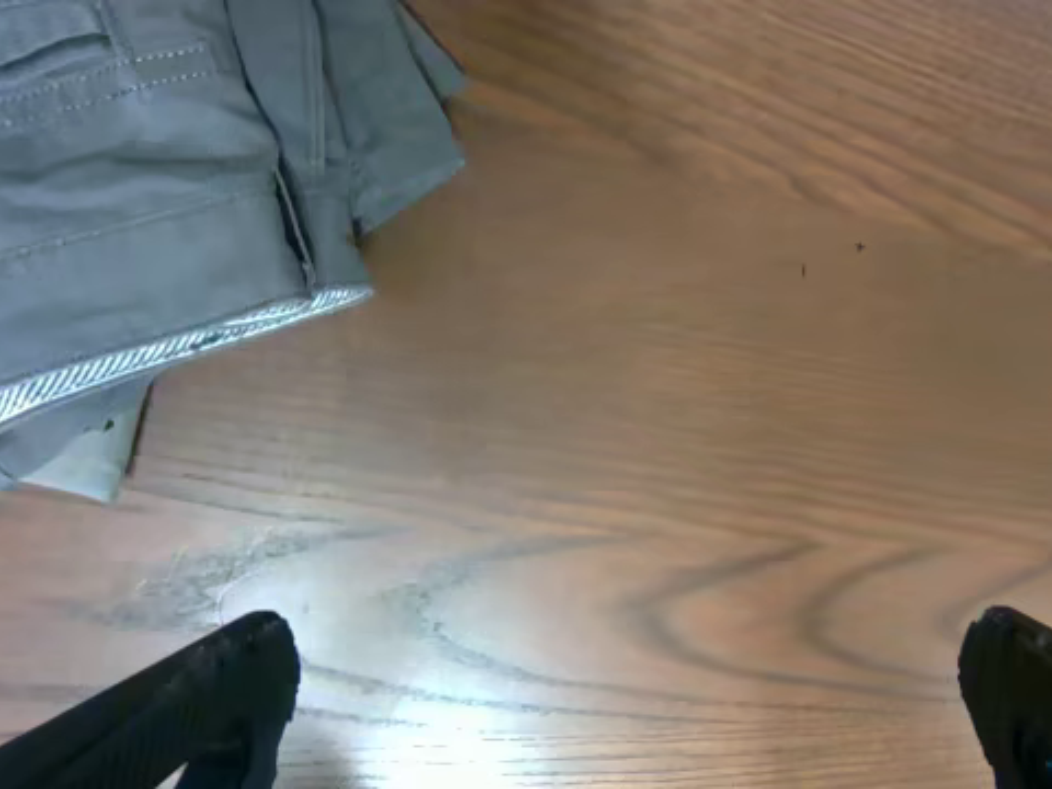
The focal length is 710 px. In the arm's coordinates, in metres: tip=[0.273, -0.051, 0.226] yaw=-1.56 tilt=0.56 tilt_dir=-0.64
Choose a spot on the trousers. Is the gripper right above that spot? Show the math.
Trousers: pixel (101, 156)
Spot straight below the gripper: (441, 457)
Offset right in the picture ≈ -0.112 m
Offset up in the picture ≈ 0.105 m
Picture right, in the arm's axes = (cos(yaw), sin(yaw)) = (cos(-1.56), sin(-1.56)) = (0.011, -1.000)
Picture up, in the arm's axes = (-sin(yaw), cos(yaw)) = (1.000, 0.011)
Move = offset right × picture right + offset up × picture up = -0.112 × (0.011, -1.000) + 0.105 × (1.000, 0.011) = (0.104, 0.113) m
Goal = tip + move = (0.273, -0.051) + (0.104, 0.113) = (0.377, 0.062) m
Length of the move = √(0.104² + 0.113²) = 0.154 m
Lined up (within 0.02 m)? 0.154 ≥ 0.02, so no
